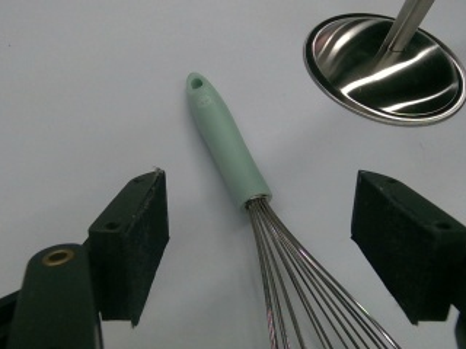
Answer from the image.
1. Keeping the whisk where it is, which way must the mint-green handle be moved to reach it, right or left? Format: JSON
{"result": "right"}
2. Estimate the width of the mint-green handle: is it above 0.04m? Format: JSON
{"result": false}
3. In this photo, which way must the mint-green handle travel vertically to reach the whisk: up or down? Format: JSON
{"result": "down"}
